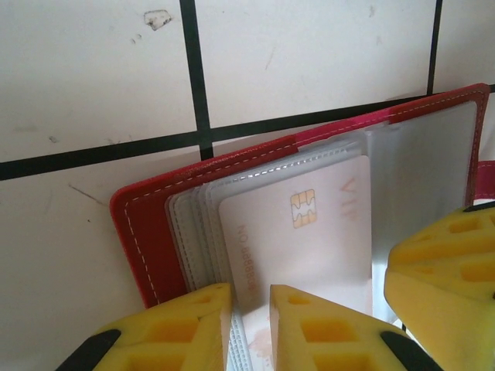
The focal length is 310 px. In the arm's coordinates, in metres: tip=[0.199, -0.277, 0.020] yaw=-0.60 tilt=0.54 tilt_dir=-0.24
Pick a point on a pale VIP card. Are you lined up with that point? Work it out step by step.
Pale VIP card: at (298, 231)
Where the gripper would land: (250, 298)
Gap right in the picture ≈ 0.017 m
Gap up in the picture ≈ 0.019 m
Picture right, in the arm's axes = (cos(yaw), sin(yaw)) = (cos(-0.60), sin(-0.60)) = (0.825, -0.565)
Picture up, in the arm's axes = (-sin(yaw), cos(yaw)) = (0.565, 0.825)
Move = gap right · picture right + gap up · picture up = 0.017 · (0.825, -0.565) + 0.019 · (0.565, 0.825) = (0.025, 0.006) m
New position = tip + move = (0.199, -0.277) + (0.025, 0.006) = (0.224, -0.271) m
Length of the move = √(0.025² + 0.006²) = 0.026 m
Lined up (within 0.02 m)? 0.026 ≥ 0.02, so no
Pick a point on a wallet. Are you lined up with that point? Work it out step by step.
Wallet: at (416, 147)
Where the gripper would land: (250, 298)
Gap right in the picture ≈ 0.075 m
Gap up in the picture ≈ 0.041 m
Picture right, in the arm's axes = (cos(yaw), sin(yaw)) = (cos(-0.60), sin(-0.60)) = (0.825, -0.565)
Picture up, in the arm's axes = (-sin(yaw), cos(yaw)) = (0.565, 0.825)
Move = gap right · picture right + gap up · picture up = 0.075 · (0.825, -0.565) + 0.041 · (0.565, 0.825) = (0.085, -0.009) m
New position = tip + move = (0.199, -0.277) + (0.085, -0.009) = (0.284, -0.286) m
Length of the move = √(0.085² + (-0.009)²) = 0.085 m
Lined up (within 0.02 m)? 0.085 ≥ 0.02, so no
